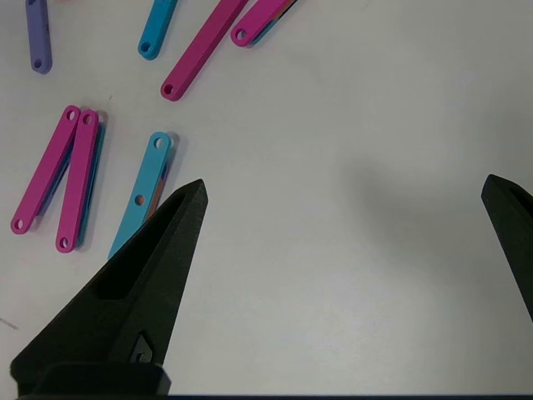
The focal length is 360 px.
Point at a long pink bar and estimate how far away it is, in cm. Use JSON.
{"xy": [85, 136], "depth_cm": 32.1}
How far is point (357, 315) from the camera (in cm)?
25.4
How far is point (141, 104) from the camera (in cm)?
32.5
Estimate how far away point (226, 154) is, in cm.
29.6
